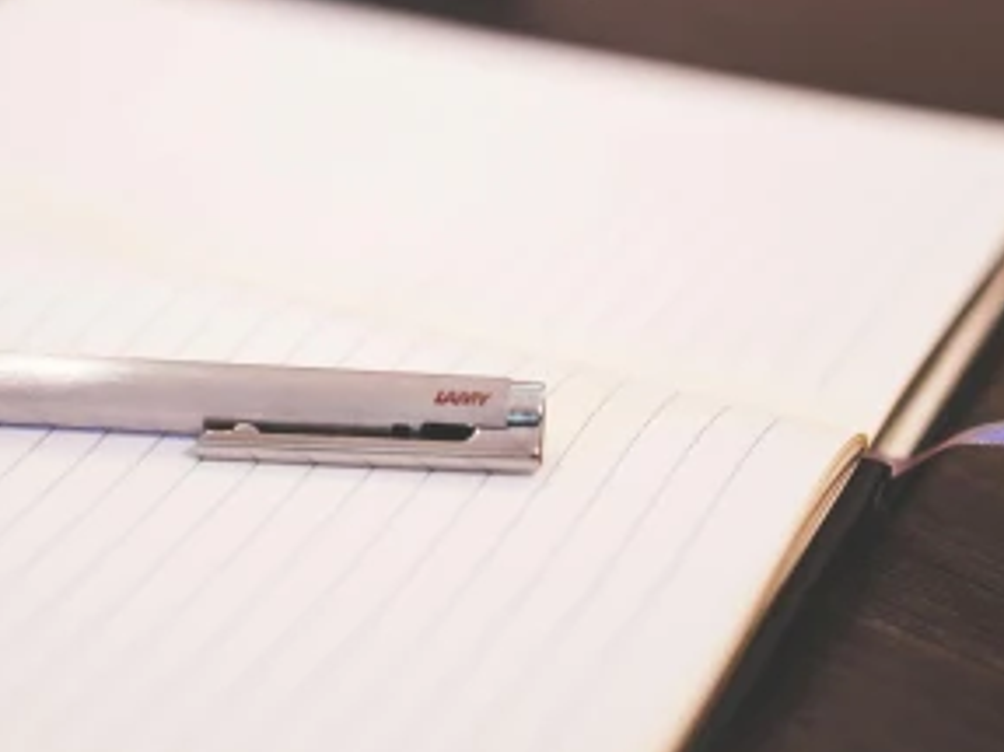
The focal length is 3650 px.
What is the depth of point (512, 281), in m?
0.570
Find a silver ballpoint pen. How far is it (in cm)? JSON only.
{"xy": [110, 396], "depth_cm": 49.4}
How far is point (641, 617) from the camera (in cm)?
46.1
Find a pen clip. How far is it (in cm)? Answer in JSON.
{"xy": [376, 445], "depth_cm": 49.1}
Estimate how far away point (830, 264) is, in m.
0.574
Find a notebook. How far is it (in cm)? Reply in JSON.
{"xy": [75, 557], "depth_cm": 46.9}
